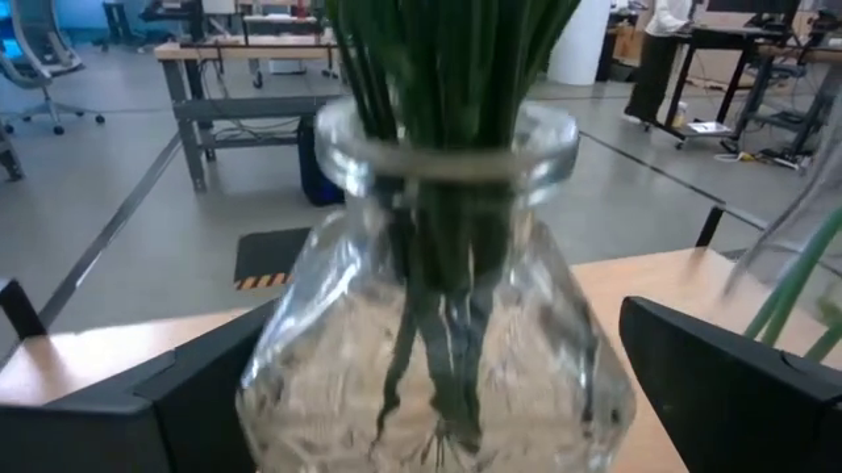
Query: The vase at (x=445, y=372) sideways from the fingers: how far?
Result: Left by 0.6 centimeters
